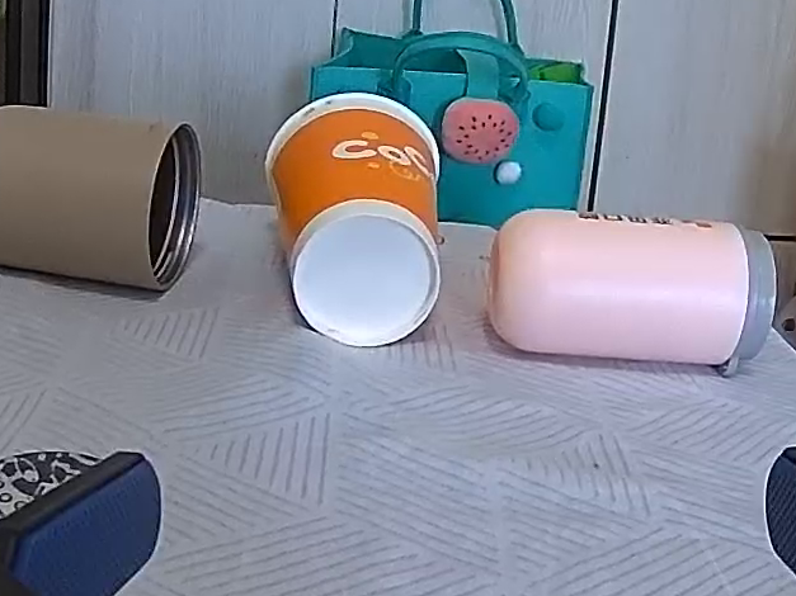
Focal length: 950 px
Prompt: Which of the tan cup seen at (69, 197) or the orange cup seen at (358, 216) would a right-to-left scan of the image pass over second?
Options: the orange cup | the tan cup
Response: the tan cup

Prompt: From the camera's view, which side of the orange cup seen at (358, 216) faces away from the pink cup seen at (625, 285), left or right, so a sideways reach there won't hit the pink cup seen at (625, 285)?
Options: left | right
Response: left

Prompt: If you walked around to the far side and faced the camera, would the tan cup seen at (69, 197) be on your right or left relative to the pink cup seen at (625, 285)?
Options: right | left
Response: right

